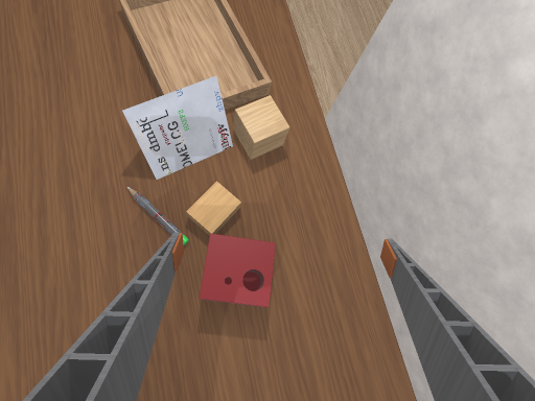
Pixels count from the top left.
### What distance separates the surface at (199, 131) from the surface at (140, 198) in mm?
116 mm

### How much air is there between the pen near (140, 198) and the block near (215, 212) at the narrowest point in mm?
21 mm

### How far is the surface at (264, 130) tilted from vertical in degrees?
90 deg

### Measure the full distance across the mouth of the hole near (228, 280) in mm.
9 mm

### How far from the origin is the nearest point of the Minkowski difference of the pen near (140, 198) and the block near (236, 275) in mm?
28 mm

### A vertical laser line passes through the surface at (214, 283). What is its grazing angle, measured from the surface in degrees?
90 deg

